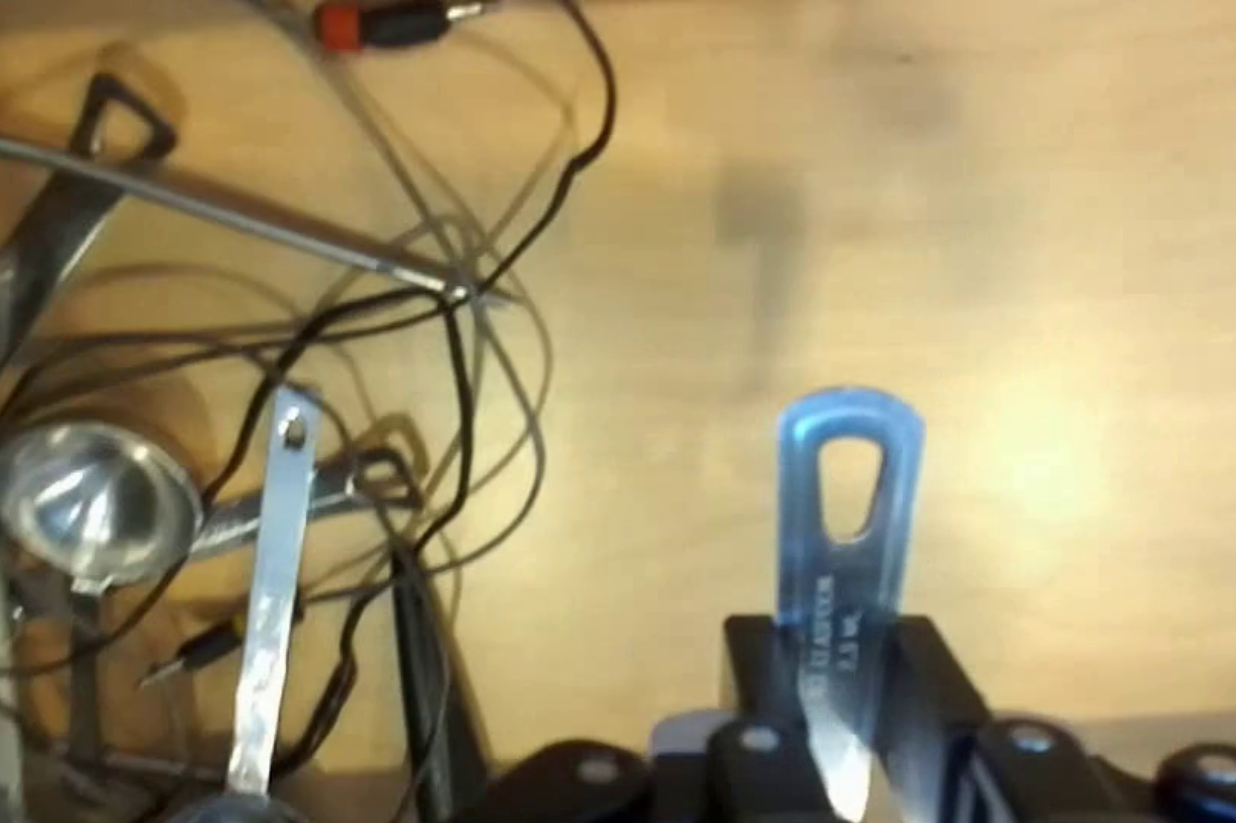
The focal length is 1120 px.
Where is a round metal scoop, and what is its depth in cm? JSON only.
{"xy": [95, 491], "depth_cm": 24.1}
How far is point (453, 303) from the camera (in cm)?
23.7
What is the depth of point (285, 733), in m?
0.290
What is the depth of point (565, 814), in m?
0.109
